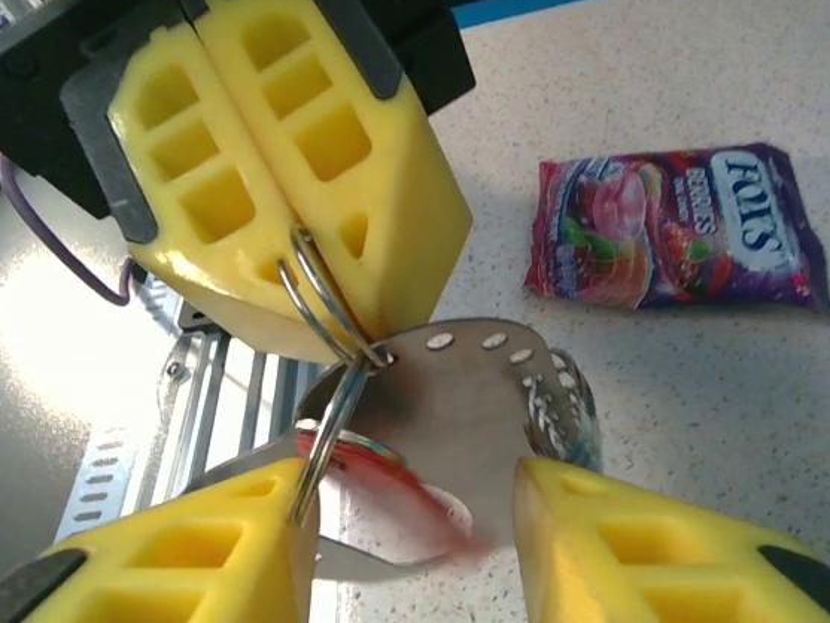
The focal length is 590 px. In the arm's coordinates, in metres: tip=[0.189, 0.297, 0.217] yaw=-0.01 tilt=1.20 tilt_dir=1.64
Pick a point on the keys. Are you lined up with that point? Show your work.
Keys: pixel (376, 470)
Where the gripper would land if lowered straight down: (426, 506)
Offset right in the image ~ -0.007 m
Offset up in the image ~ 0.004 m
Image right, in the arm's axes = (cos(yaw), sin(yaw)) = (cos(-0.01), sin(-0.01)) = (1.000, -0.010)
Image up, in the arm's axes = (-sin(yaw), cos(yaw)) = (0.010, 1.000)
Move = offset right * image right + offset up * image up = -0.007 * (1.000, -0.010) + 0.004 * (0.010, 1.000) = (-0.007, 0.004) m
Target = tip + move = (0.189, 0.297) + (-0.007, 0.004) = (0.182, 0.301) m
Length of the move = sqrt((-0.007)**2 + 0.004**2) = 0.008 m
Lined up (within 0.02 m)? 0.008 < 0.02, so yes
